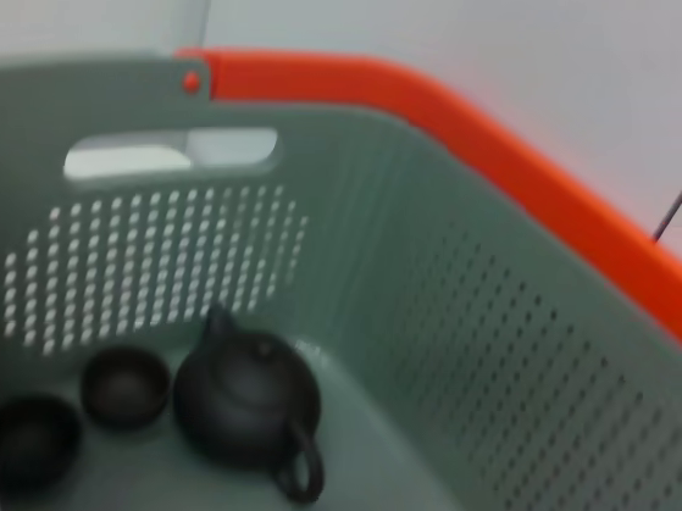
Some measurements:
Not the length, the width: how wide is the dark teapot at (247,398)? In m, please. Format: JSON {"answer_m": 0.082}
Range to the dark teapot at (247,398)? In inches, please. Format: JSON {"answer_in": 15.3}
